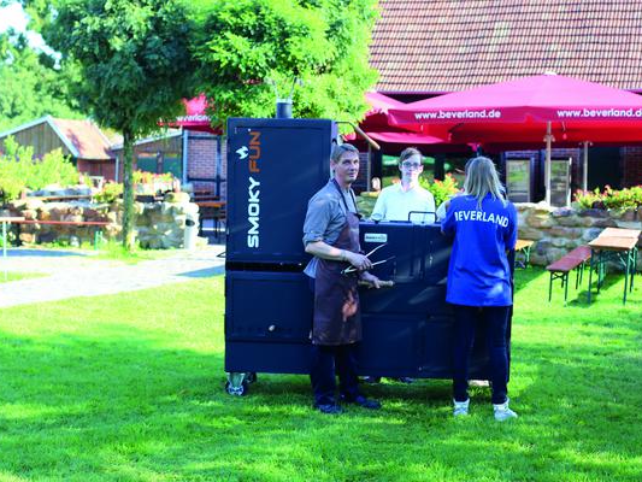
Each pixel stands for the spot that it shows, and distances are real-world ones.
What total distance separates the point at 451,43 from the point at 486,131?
8733 mm

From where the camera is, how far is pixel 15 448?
553 centimetres

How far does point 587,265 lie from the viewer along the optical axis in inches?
571

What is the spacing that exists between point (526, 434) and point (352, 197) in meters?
1.84

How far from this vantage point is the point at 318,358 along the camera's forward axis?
6.57 m

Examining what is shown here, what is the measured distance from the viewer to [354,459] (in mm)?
5376

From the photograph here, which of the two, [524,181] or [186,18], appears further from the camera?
[524,181]

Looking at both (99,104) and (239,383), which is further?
(99,104)

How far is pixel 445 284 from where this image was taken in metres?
6.53

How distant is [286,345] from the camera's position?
6781mm

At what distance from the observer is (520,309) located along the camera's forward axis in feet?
36.8

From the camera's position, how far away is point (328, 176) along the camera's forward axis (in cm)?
659

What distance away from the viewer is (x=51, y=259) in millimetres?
15931

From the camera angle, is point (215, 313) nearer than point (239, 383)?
No

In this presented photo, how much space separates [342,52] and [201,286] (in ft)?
17.6

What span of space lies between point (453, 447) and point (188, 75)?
1144cm

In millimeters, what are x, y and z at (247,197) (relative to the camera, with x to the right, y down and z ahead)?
(-476, -285, 6643)

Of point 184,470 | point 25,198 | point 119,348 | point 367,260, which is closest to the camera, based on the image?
point 184,470

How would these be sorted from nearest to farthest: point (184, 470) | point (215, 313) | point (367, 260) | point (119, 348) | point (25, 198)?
point (184, 470) → point (367, 260) → point (119, 348) → point (215, 313) → point (25, 198)

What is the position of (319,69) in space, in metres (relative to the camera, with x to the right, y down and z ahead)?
(-0.02, -2.73, 16.24)

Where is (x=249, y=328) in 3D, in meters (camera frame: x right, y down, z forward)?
(-0.47, 0.58, 6.80)

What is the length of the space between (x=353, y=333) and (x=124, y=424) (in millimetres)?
1503

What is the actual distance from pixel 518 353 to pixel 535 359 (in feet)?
0.88
